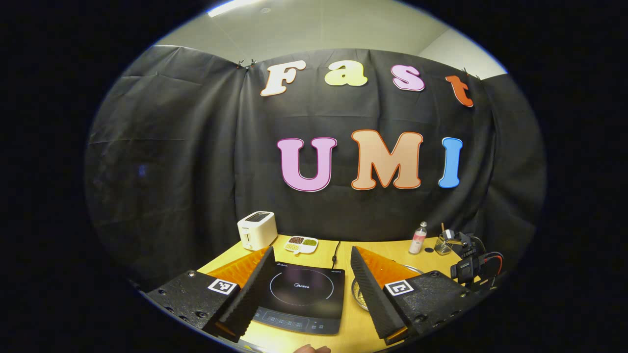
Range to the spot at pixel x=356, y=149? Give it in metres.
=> Roughly 0.684 m from the viewpoint.
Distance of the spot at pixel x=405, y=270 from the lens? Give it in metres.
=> Looks like 0.085 m.
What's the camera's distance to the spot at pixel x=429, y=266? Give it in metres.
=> That's 0.421 m.
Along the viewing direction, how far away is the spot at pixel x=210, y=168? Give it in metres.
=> Around 0.717 m.
